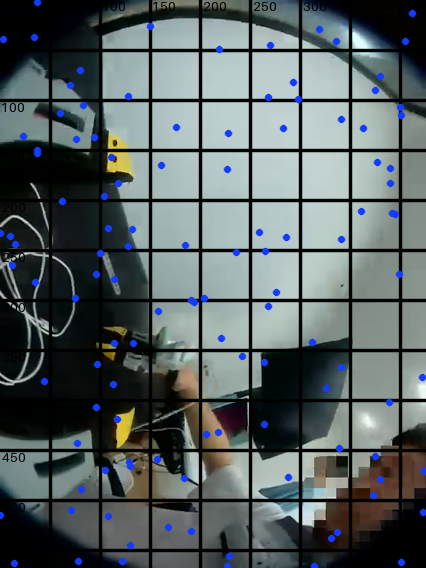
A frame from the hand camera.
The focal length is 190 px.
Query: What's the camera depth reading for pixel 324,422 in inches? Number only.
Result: 23.8
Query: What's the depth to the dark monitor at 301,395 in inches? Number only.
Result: 23.7
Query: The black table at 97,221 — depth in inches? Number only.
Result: 15.3
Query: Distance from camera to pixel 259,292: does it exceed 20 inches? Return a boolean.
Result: true
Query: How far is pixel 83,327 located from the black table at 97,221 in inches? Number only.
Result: 10.6
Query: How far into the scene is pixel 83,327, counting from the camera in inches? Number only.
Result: 11.1
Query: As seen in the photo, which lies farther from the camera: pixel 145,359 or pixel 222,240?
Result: pixel 222,240
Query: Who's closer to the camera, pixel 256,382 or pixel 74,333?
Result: pixel 74,333
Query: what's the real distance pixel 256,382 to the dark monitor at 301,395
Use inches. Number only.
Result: 74.4
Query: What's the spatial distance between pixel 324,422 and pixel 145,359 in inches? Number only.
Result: 34.2
